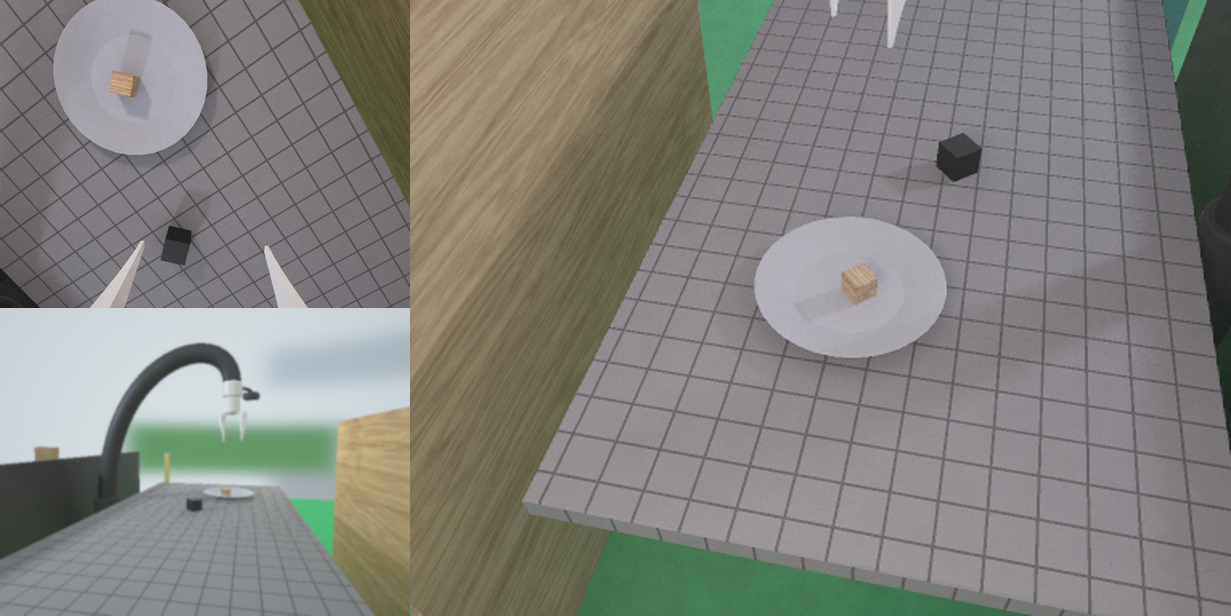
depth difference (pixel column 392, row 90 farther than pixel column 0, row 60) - 36.8 cm
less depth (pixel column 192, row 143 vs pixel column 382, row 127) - Pixel column 192, row 143
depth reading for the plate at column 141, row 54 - 35.2 cm
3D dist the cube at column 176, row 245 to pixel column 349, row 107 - 32.2 cm
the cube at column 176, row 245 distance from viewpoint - 38.4 cm
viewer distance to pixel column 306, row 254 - 42.8 cm
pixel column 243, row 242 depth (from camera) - 42.4 cm
